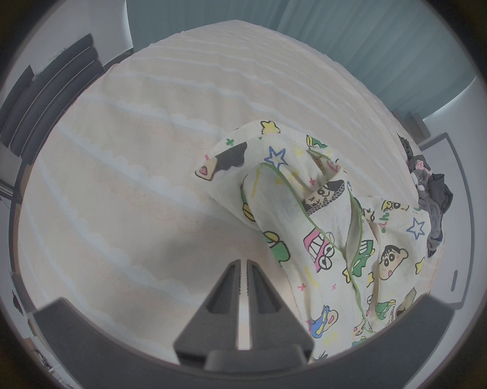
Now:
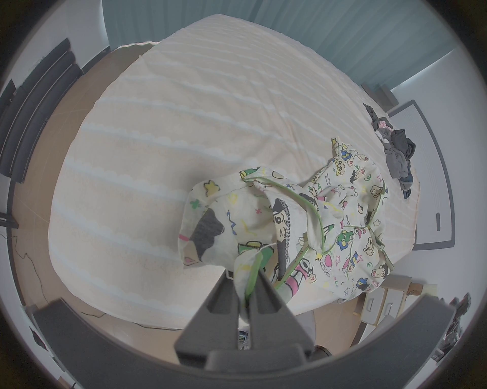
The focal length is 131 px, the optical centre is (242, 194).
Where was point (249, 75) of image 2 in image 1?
[222, 82]
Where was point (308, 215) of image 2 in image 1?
moved
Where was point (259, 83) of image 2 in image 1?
[234, 94]
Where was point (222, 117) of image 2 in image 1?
[126, 170]
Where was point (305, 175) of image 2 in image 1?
hidden
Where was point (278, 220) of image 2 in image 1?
moved
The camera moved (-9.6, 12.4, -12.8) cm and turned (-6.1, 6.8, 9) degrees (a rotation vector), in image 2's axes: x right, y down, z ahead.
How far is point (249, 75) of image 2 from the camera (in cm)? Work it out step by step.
Same point in image 1: (222, 82)
Lens distortion: too large to triangulate
Estimated depth ≈ 26.6 cm
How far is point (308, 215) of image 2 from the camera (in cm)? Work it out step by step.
Same point in image 1: it moved, so can't triangulate
Estimated depth ≈ 11.9 cm
